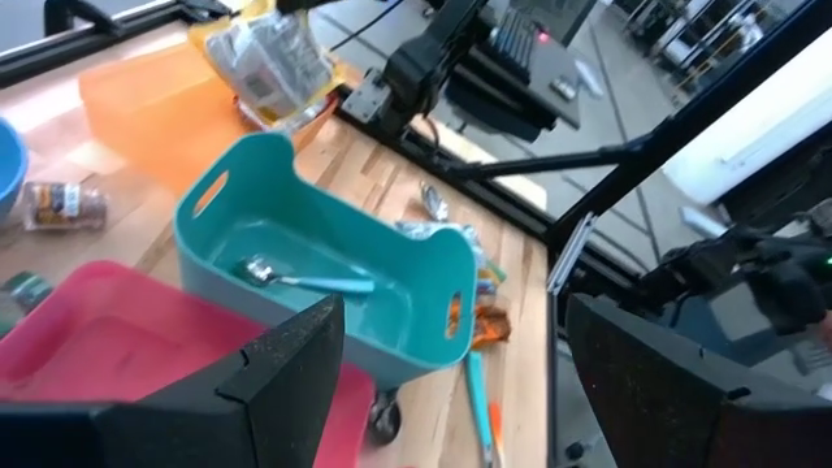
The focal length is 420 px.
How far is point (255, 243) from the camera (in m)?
0.478
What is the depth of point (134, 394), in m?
0.339
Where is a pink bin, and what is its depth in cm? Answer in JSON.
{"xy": [120, 333], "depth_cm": 36.0}
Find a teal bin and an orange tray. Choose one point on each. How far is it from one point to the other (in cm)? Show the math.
Teal bin: at (269, 216), depth ≈ 49.8 cm
Orange tray: at (163, 116), depth ≈ 52.4 cm
Offset across the image ≈ 19.2 cm
Depth offset = 52.4 − 49.8 = 2.6 cm
Distance = √(offset across the image² + depth offset²) = √(19.2² + 2.6²) = 19.4 cm
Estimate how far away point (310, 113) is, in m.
0.580
